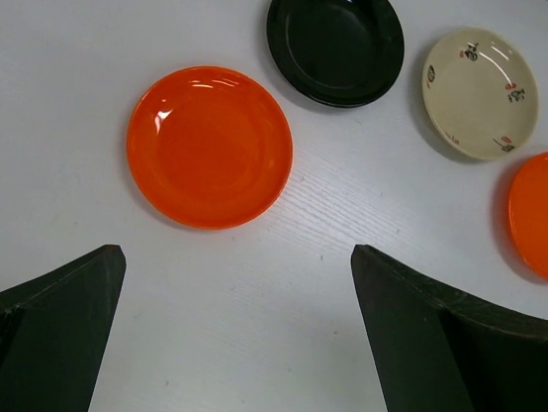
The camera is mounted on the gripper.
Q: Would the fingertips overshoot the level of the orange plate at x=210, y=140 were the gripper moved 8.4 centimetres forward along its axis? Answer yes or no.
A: no
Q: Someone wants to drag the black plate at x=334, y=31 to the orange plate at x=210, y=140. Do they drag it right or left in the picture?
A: left
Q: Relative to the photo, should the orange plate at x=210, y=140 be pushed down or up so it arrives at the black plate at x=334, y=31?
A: up
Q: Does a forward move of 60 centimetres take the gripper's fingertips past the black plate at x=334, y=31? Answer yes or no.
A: yes
